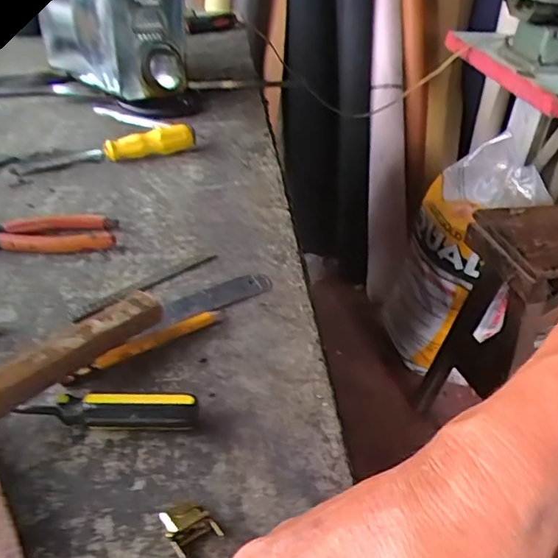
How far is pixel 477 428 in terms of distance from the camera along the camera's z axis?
0.548ft

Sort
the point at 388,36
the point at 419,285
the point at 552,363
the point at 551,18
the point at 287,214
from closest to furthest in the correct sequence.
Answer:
the point at 552,363 → the point at 287,214 → the point at 551,18 → the point at 419,285 → the point at 388,36

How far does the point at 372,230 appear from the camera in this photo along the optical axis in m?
2.046

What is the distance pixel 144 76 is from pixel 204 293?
17.42 inches

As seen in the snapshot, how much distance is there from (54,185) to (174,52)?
298 millimetres

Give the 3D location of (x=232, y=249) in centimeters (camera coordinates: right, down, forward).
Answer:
(-4.2, -2.7, 52.7)

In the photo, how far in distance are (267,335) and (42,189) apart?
34.0cm

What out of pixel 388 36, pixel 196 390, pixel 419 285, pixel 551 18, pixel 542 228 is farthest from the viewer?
pixel 388 36

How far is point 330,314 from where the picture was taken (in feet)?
5.860

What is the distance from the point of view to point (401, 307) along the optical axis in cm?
159.3

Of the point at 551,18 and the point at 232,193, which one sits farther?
the point at 551,18

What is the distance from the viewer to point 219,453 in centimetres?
34.3

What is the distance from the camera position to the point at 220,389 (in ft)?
1.261

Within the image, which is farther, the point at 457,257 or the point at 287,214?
the point at 457,257

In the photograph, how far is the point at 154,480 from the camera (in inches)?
12.91

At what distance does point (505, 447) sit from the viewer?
0.159 metres

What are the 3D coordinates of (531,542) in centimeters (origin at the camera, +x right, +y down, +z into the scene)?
(6.5, 6.8, 14.6)

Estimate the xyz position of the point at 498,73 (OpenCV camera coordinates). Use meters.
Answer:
(0.495, -0.462, 1.280)

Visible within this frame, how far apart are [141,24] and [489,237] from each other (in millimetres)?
663

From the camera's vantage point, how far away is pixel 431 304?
1461 millimetres

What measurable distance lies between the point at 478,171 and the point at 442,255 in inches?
9.18

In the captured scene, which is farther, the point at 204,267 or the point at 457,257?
the point at 457,257

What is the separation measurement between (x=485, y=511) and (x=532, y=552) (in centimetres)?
1.5
